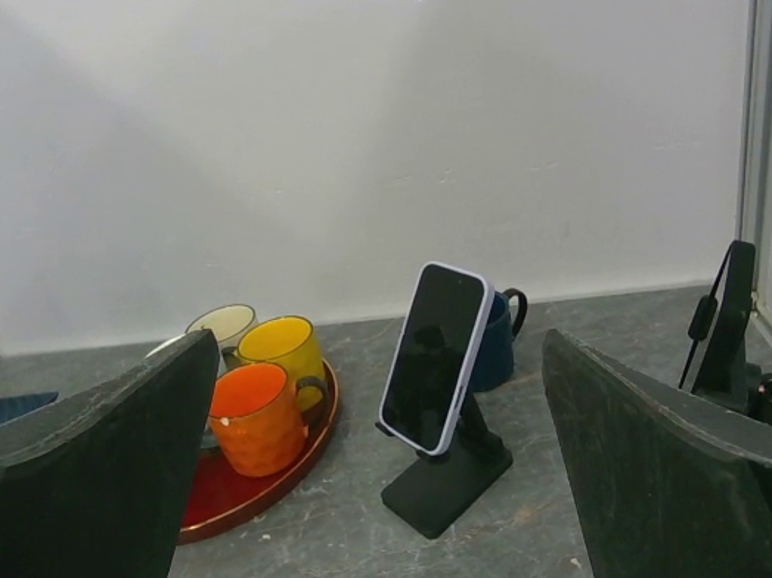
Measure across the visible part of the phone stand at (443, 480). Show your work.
Real span ≈ 11.0 cm
Edge pixels: (408, 522), (488, 430)
Span in the image = √((488 − 408)² + (522 − 430)²) = 122 px
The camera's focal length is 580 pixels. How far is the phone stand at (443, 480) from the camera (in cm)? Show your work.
Distance = focal length × real span ÷ span in the image = 580 × 11.0 ÷ 122 = 52.3 cm
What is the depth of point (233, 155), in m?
0.774
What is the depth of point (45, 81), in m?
0.764
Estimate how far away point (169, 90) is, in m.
0.746
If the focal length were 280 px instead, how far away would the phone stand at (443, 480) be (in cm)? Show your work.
Distance = focal length × real span ÷ span in the image = 280 × 11.0 ÷ 122 = 25.2 cm
